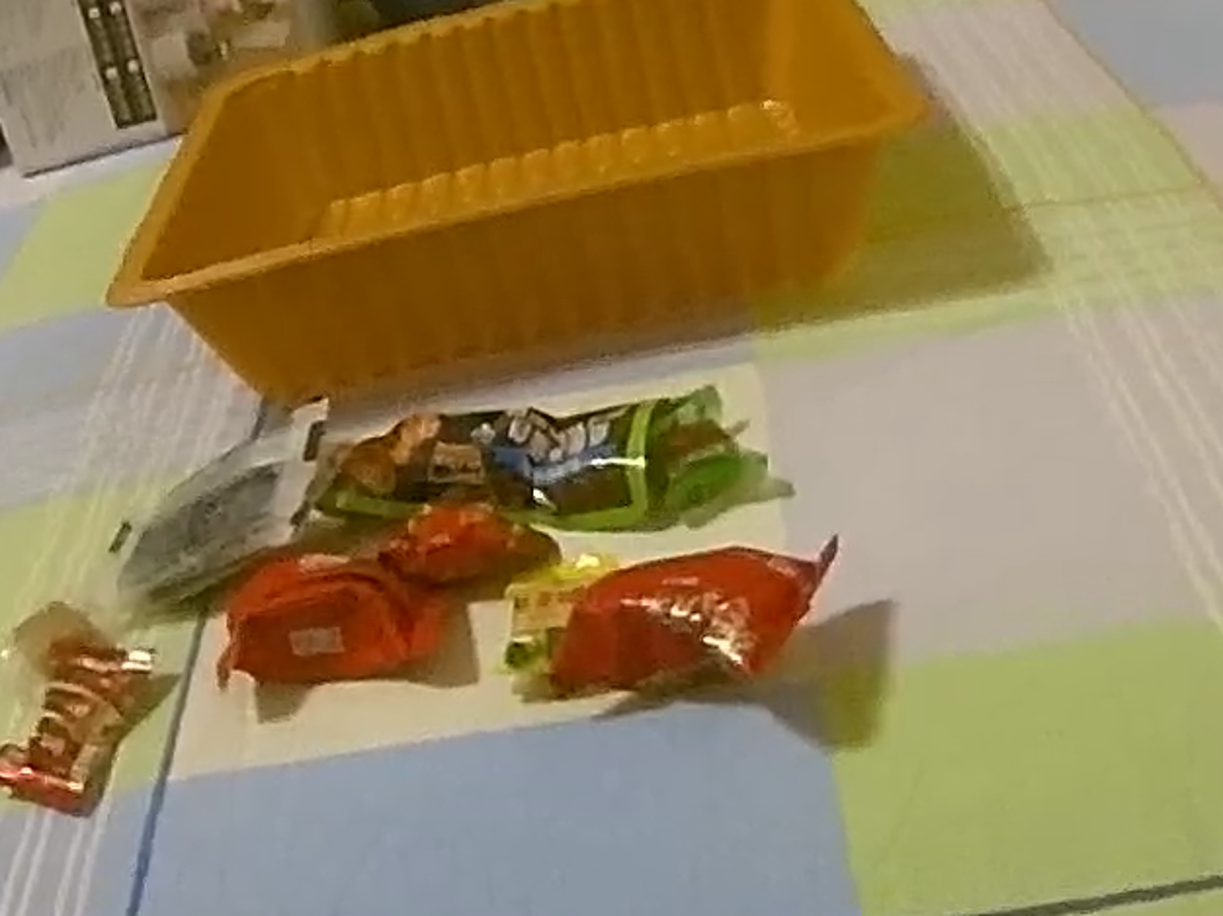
What width must the gripper clear to close on the red snack packet at pixel x=710, y=614?
=> 29 mm.
how far between the green packet at pixel x=633, y=463 and the orange plastic tray at pixel x=590, y=112
=> 271 mm.
What is the maximum extent of the red snack packet at pixel x=710, y=614?
=> 61 mm.
